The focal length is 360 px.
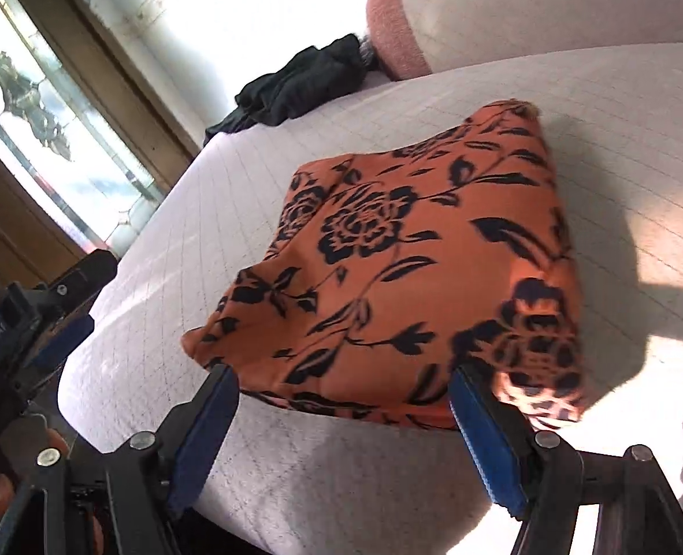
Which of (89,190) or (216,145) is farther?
(89,190)

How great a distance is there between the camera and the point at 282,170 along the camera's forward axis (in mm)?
434

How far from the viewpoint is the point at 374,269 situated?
7.52 inches

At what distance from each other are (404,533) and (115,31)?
149.9 cm

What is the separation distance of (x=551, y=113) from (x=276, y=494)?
37.1 cm

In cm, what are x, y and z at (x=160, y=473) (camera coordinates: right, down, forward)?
(-4.2, 4.6, 6.6)

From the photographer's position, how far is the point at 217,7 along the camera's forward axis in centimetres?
80.5

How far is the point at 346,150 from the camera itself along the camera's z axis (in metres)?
0.392

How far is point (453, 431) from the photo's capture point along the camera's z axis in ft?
0.489

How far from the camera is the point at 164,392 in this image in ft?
0.839

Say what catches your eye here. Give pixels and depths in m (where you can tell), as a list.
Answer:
- black garment [306,88]: 0.586 m
- pale quilted bed [653,154]

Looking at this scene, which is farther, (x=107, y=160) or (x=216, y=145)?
(x=107, y=160)

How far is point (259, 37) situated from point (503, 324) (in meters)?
1.100

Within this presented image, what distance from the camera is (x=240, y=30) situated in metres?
0.867

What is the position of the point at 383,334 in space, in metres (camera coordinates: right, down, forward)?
(0.019, 0.026, 0.157)

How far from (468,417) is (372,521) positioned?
0.271ft

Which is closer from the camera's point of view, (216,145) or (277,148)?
(277,148)

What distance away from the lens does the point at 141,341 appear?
324mm
